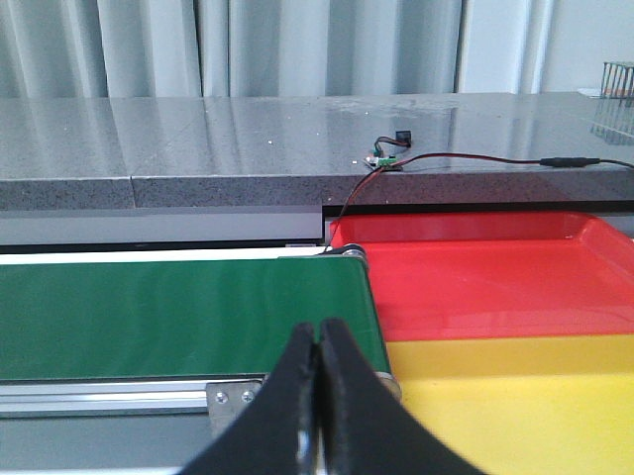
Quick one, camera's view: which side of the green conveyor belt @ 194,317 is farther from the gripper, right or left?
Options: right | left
left
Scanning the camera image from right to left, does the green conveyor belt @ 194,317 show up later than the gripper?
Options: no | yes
yes
